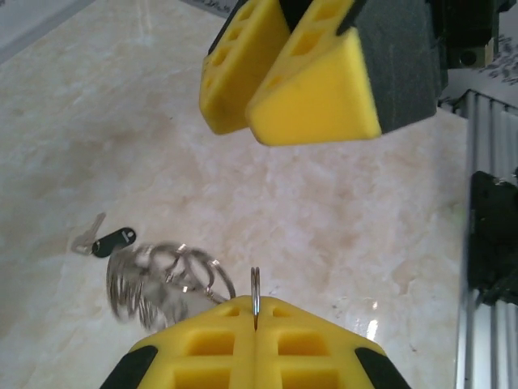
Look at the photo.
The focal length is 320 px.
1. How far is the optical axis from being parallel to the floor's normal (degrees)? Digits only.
32
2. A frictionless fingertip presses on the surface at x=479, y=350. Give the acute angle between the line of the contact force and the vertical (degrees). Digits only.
1
